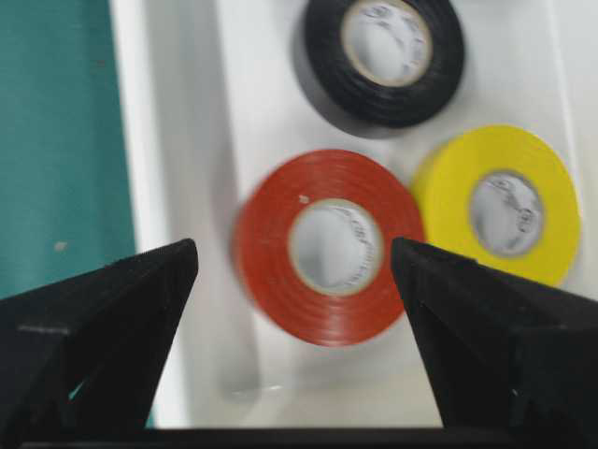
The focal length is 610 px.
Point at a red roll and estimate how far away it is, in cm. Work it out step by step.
Pixel: (326, 246)
Opposite edges: (300, 337), (352, 152)
Size in the image = sqrt((352 - 300)**2 + (337 - 152)**2) = 192 px
True size ~ 7.2 cm
Distance = focal length * true size / size in the image = 610 * 7.2 / 192 = 22.9 cm
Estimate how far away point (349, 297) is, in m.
0.227
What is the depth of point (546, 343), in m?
0.082
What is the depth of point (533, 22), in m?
0.282
